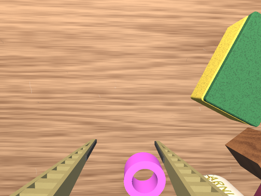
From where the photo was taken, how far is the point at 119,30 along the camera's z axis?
0.14m

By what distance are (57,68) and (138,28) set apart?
0.12 meters

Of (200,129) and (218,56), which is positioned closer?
(218,56)

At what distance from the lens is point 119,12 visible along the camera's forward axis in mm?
140

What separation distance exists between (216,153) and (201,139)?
3.0 centimetres

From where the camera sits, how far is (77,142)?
0.501ft

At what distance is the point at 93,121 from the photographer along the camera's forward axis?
151 millimetres

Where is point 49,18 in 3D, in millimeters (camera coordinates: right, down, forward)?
(-102, -99, 138)

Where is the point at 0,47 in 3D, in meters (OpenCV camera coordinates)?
(-0.165, -0.064, 0.139)

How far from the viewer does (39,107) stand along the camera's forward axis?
0.15 m

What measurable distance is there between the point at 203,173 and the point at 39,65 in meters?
0.27

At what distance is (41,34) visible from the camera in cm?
14.0

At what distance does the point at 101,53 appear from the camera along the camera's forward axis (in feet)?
0.47

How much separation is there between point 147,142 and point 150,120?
3.1cm

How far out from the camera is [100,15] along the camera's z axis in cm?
14.0
